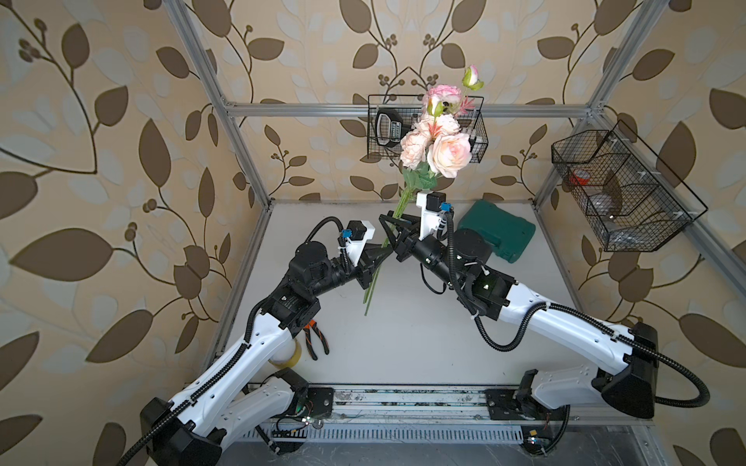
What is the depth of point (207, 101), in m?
0.901
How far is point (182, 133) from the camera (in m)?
0.780
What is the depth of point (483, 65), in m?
0.846
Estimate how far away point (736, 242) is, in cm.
56.4
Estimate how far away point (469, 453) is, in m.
0.690
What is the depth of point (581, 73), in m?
0.854
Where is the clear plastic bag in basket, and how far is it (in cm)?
(602, 204), 81.1 cm
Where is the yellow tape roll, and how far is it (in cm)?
(293, 360), 80.5 cm
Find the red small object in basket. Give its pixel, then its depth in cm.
(573, 178), 83.4 cm
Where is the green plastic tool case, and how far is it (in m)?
(518, 233), 1.051 m
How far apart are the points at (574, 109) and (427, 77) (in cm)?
49.6
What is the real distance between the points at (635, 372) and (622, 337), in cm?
4.8
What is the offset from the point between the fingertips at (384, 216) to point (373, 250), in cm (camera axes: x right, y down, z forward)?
-2.4, 7.4, 0.3
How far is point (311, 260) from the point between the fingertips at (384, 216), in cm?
19.3
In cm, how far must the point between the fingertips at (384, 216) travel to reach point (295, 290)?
23.7
